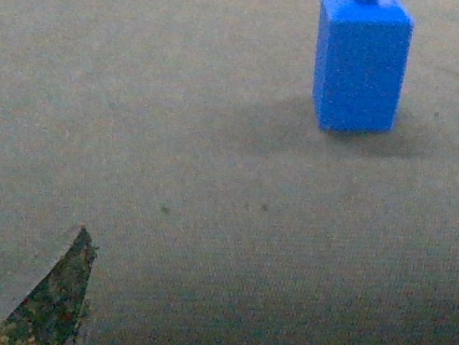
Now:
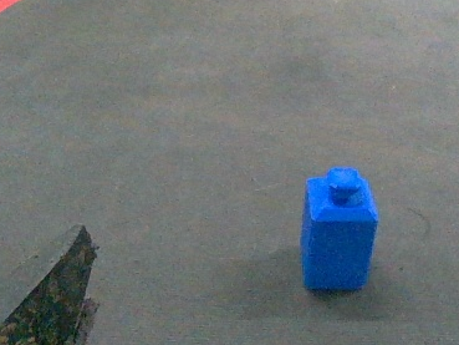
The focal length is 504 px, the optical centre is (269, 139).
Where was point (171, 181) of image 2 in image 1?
[158, 44]
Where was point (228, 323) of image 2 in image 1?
[224, 157]
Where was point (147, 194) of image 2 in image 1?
[129, 53]
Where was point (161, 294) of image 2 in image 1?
[141, 131]
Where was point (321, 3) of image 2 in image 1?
out of view
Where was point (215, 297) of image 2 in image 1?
[209, 135]
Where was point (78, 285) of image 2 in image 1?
on the gripper
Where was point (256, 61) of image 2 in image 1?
out of view
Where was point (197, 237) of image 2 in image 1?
[187, 86]
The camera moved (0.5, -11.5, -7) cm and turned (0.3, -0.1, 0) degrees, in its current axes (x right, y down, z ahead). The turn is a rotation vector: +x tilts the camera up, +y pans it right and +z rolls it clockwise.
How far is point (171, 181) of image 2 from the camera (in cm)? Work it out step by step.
In image 1: (158, 44)
Lens distortion: small
Without the rotation = (158, 44) rotated by (-0.3, 0.1, 0) degrees = (159, 47)
Disparity in y = 47 − 181 = -134 px
Pixels from centre = 47 − 139 = -92 px
Depth = (focal length × move down − pixels from centre × move ahead) ÷ disparity = (504 × (-11.5) − (-92) × (-7)) ÷ (-134) = (-5796 − 644) ÷ (-134) = -6440 ÷ (-134) = 48.1 cm
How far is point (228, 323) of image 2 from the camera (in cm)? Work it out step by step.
In image 1: (224, 157)
Lens distortion: small
Without the rotation = (224, 157) rotated by (-0.3, 0.1, 0) degrees = (225, 160)
Disparity in y = 160 − 323 = -163 px
Pixels from centre = 160 − 139 = 21 px
Depth = (focal length × move down − pixels from centre × move ahead) ÷ disparity = (504 × (-11.5) − 21 × (-7)) ÷ (-163) = (-5796 − (-147)) ÷ (-163) = -5649 ÷ (-163) = 34.7 cm
